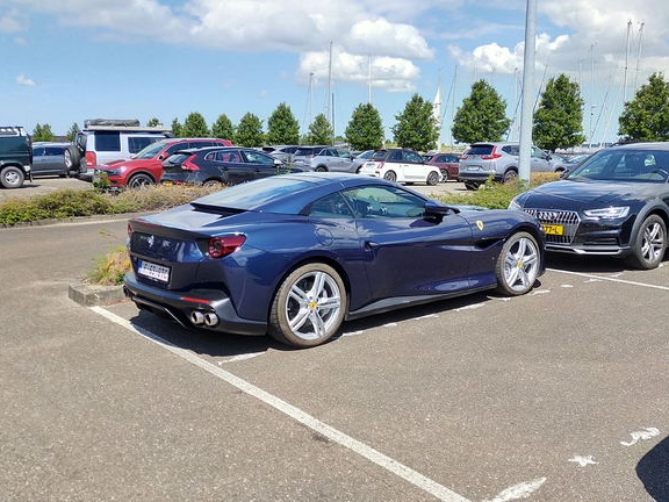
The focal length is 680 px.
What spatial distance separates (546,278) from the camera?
8.46 metres

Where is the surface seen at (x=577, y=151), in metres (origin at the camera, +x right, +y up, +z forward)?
(16.16, 6.60, 44.92)

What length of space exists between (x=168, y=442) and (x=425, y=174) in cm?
2604

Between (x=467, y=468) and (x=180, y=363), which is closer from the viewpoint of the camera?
(x=467, y=468)

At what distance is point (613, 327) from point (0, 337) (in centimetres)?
543

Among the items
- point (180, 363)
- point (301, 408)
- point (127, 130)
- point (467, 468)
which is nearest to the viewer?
point (467, 468)

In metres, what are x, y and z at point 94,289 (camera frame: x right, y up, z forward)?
(-2.48, -0.40, 7.07)

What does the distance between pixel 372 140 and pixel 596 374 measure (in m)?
46.6

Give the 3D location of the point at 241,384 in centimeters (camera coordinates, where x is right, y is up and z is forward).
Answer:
(-66, -94, 480)

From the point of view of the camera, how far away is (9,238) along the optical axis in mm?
11478

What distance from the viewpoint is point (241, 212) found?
18.8 ft

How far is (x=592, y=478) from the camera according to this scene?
3447mm

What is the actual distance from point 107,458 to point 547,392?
2838 mm

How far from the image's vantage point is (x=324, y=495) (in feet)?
10.8

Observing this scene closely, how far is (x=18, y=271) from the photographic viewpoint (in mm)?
8679

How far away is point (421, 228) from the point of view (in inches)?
251

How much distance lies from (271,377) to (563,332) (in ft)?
8.97

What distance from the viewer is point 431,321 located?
21.0 feet

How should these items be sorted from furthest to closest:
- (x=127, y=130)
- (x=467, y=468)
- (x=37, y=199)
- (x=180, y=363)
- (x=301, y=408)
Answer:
(x=127, y=130) > (x=37, y=199) > (x=180, y=363) > (x=301, y=408) > (x=467, y=468)

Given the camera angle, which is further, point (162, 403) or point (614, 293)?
point (614, 293)

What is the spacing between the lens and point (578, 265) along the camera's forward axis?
9.30 meters

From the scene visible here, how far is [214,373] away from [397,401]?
55.6 inches
